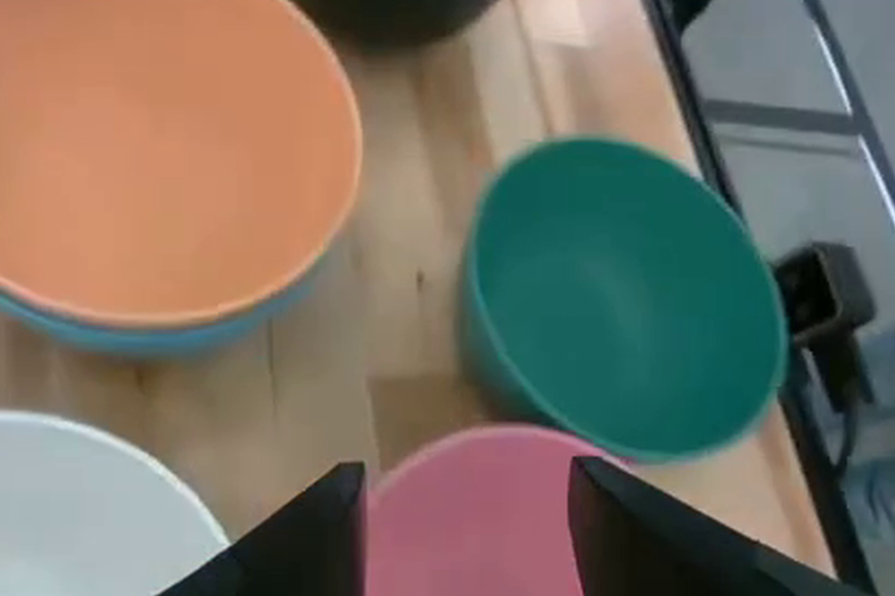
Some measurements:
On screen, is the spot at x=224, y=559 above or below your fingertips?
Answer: Below.
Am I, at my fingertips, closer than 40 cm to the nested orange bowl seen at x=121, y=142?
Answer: Yes.
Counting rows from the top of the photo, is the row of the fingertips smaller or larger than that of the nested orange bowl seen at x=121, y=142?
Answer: Larger.
